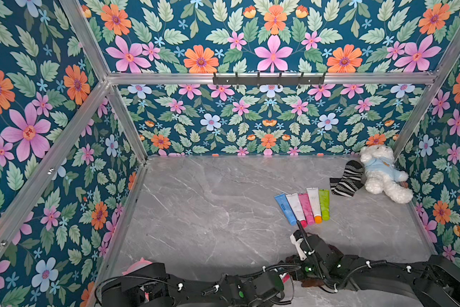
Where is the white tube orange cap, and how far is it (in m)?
(313, 193), 1.082 m
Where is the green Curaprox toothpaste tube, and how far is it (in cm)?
(324, 194), 108.0 cm
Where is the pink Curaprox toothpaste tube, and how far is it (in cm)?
(304, 198), 106.4 cm
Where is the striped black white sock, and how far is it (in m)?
(354, 177), 1.121 m
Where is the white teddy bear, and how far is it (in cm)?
(382, 176), 104.4 cm
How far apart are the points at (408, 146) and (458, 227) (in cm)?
40.9
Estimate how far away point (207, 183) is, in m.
1.127
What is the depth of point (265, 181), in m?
1.137
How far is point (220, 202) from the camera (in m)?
1.063
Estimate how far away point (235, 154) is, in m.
1.249
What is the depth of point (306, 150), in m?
1.241
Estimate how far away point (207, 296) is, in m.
0.534
